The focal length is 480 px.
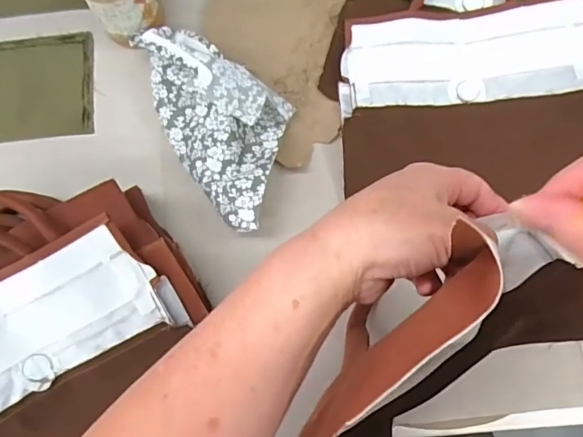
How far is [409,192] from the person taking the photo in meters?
0.251

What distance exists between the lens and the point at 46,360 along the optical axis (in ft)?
1.325

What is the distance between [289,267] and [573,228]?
0.123m

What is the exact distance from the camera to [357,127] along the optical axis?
45.9 centimetres

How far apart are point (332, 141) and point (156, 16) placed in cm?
21.8

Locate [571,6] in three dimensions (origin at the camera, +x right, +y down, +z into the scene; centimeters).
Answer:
(26.4, -20.0, 45.4)

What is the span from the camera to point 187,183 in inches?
18.41

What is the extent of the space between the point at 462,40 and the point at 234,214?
0.289 meters

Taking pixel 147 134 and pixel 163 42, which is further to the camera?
pixel 147 134

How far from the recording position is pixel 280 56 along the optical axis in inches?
19.40

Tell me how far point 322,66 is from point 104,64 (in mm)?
228

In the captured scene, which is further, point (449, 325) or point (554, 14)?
point (554, 14)

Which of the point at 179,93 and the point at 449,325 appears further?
the point at 179,93

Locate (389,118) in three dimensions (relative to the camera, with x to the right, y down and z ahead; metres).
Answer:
(0.095, -0.097, 0.463)

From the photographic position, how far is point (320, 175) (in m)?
0.471

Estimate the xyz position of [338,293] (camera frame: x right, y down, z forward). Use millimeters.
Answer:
(23, 37, 240)

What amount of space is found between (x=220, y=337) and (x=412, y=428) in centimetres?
27.4

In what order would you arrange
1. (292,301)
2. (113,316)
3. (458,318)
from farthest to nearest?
1. (113,316)
2. (292,301)
3. (458,318)

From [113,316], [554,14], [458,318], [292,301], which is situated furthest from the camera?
[554,14]

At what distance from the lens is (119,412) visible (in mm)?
222

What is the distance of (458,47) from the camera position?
0.482 meters

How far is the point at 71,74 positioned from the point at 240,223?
0.259 metres

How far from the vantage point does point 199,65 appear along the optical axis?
43.5 centimetres
